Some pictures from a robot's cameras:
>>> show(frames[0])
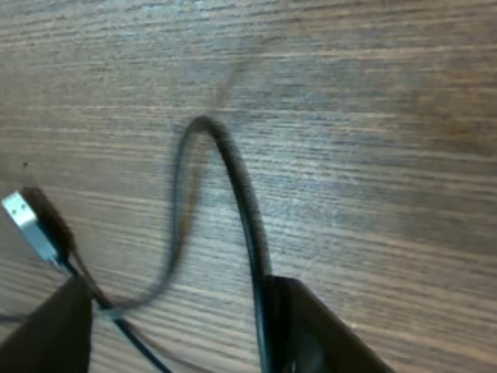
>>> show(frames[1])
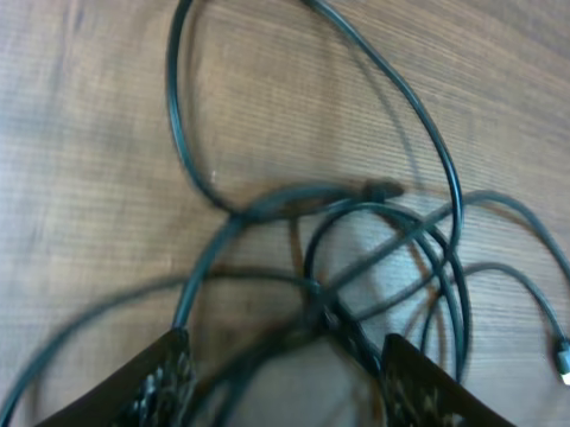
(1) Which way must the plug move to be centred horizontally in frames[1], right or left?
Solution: left
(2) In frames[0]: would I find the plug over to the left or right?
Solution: left
